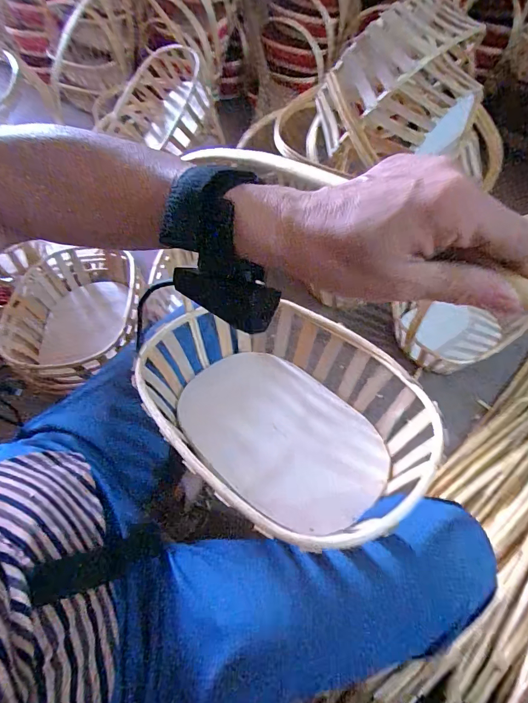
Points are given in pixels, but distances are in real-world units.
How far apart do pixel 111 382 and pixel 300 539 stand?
0.339 metres

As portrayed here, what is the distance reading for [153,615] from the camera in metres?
0.377

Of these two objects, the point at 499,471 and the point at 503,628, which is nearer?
the point at 503,628

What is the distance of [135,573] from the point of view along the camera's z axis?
0.394 metres

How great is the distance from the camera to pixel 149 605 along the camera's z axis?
381 mm

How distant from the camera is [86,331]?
0.999 meters

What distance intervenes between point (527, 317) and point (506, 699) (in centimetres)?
86.6

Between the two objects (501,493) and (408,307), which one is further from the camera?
(408,307)

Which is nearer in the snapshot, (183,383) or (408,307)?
(183,383)

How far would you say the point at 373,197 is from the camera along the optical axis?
0.175m

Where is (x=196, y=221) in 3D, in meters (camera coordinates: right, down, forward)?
(-0.037, -0.072, 0.211)

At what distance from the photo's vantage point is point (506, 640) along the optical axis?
0.638m

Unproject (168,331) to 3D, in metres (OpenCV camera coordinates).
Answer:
(-0.138, -0.029, 0.552)

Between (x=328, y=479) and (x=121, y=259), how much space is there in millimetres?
840

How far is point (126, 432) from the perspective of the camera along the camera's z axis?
1.664ft

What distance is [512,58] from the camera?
4.752 ft

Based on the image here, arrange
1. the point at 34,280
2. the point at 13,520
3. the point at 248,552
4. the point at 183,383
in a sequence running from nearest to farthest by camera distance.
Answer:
the point at 13,520, the point at 248,552, the point at 183,383, the point at 34,280

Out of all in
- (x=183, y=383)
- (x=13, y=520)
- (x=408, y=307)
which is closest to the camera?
(x=13, y=520)

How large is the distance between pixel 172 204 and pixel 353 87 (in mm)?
717

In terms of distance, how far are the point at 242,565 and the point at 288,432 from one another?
187mm

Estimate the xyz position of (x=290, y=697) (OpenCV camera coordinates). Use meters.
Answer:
(0.025, 0.326, 0.354)

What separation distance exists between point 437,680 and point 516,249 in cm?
76.7

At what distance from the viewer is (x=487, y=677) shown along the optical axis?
0.615m
